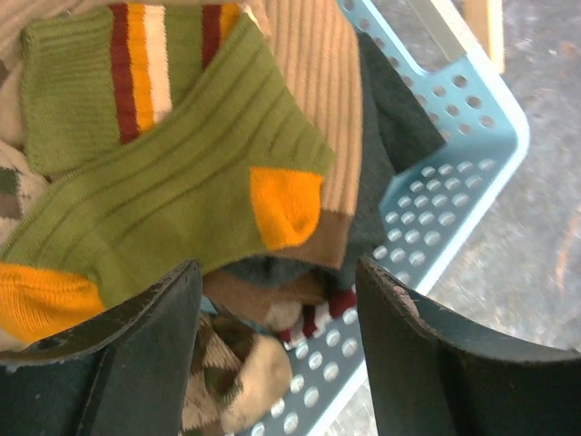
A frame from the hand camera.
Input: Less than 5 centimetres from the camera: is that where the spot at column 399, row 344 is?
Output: Nope
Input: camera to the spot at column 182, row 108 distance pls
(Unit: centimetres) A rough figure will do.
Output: ~19 centimetres
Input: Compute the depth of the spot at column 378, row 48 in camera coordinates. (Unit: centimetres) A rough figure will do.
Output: ~24 centimetres
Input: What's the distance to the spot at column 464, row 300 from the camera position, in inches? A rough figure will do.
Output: ~12 inches
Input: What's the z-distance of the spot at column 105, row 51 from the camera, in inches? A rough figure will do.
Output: ~7 inches
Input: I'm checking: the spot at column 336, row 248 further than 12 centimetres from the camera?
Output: Yep
